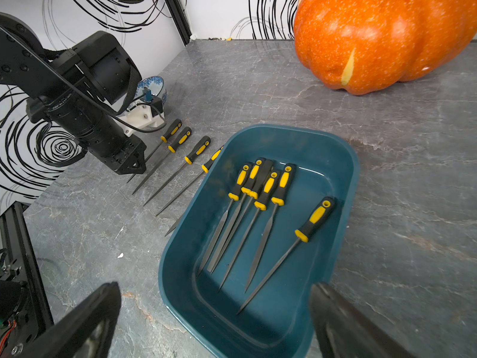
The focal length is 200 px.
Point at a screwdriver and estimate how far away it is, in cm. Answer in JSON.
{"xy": [324, 208], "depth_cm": 24.2}
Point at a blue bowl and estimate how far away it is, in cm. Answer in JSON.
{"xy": [271, 330], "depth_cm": 21.4}
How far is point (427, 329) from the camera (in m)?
0.179
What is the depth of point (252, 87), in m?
0.443
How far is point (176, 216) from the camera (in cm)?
34.1
